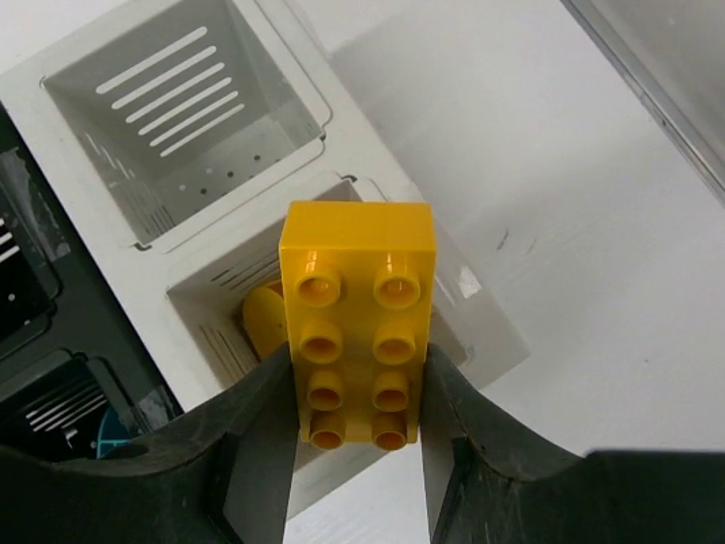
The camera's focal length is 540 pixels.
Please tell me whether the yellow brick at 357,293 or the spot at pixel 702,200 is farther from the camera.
It would be the spot at pixel 702,200.
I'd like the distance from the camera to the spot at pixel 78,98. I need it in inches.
I'd estimate 8.3 in.
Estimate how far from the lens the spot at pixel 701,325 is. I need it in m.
0.299 m.
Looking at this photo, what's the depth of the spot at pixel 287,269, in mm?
It's 111 mm away.
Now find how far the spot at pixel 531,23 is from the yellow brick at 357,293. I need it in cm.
Straight line: 29.4 cm.
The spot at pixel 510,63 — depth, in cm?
The camera is 33.1 cm from the spot at pixel 510,63.
